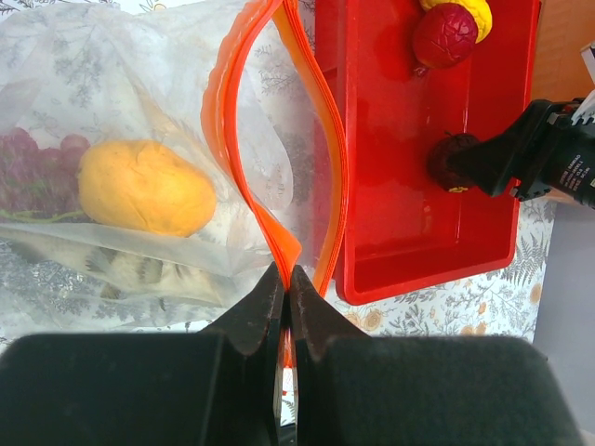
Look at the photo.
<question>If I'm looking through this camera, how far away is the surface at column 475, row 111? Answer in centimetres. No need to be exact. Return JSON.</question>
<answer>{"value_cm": 49}</answer>
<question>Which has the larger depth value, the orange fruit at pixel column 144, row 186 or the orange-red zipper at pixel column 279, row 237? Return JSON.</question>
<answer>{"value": "orange fruit"}</answer>
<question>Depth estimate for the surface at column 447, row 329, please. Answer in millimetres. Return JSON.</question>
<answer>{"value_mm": 559}</answer>
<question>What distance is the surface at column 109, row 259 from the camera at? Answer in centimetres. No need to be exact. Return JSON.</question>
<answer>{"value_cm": 27}</answer>
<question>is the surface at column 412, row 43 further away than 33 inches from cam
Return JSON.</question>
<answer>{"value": false}</answer>
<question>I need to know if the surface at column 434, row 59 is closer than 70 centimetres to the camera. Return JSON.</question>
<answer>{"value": true}</answer>
